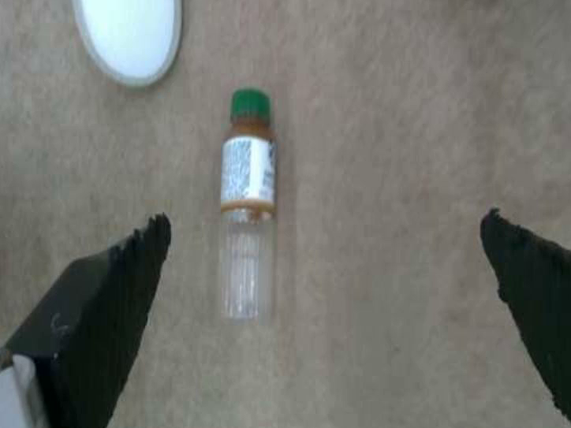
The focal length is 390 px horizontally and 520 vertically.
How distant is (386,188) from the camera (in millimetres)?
378

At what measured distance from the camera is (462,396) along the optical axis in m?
0.338

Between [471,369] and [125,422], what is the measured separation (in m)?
0.359

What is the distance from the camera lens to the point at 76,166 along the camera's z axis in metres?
0.469

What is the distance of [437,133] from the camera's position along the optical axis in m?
0.373

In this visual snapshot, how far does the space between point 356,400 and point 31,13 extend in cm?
53.8

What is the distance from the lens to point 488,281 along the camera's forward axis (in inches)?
13.59

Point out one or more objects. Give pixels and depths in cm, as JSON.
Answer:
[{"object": "bottle", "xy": [248, 207], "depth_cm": 36.2}]

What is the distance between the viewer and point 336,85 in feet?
1.326

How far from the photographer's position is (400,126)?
0.383 metres

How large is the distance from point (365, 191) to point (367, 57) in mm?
107

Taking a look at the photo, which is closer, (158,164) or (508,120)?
(508,120)

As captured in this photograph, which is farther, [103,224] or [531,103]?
[103,224]

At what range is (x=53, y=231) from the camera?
46.2cm

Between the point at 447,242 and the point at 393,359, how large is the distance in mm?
98

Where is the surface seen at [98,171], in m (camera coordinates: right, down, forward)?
(-0.223, -0.038, 0.462)

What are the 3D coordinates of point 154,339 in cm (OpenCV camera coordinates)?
(-14.2, 10.3, 41.8)
